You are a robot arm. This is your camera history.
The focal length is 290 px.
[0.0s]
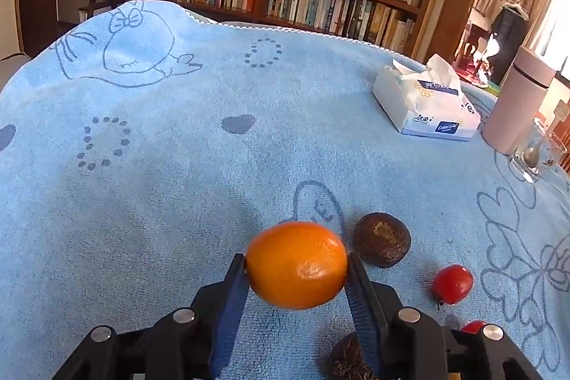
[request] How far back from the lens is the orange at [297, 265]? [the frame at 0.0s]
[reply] Depth: 4.0 inches.
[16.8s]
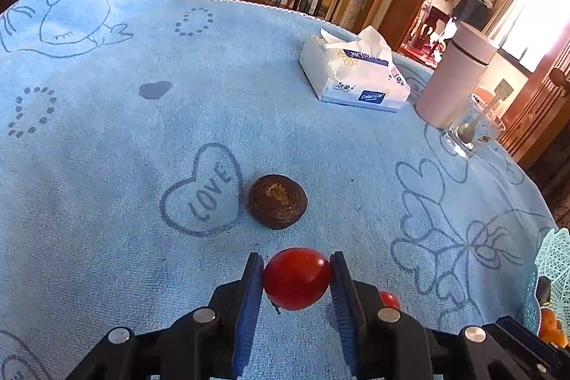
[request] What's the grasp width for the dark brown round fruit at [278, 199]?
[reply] The dark brown round fruit at [278, 199]: about 1.5 inches.
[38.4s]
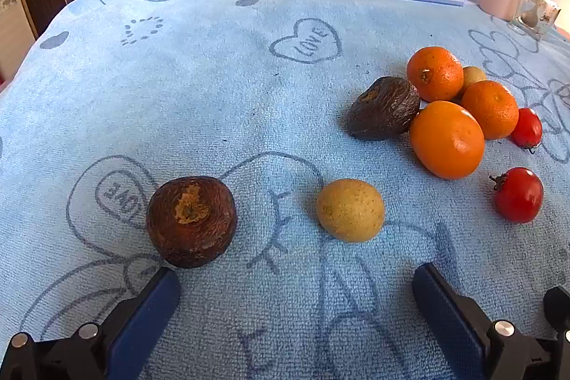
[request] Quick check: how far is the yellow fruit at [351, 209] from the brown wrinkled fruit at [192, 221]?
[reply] My estimate is 2.4 inches.
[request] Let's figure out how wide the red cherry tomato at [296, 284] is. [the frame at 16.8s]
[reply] 1.2 inches
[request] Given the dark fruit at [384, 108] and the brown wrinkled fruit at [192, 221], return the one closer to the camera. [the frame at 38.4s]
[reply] Looks like the brown wrinkled fruit.
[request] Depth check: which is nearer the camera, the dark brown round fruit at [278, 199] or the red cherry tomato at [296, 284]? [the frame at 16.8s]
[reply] The red cherry tomato.
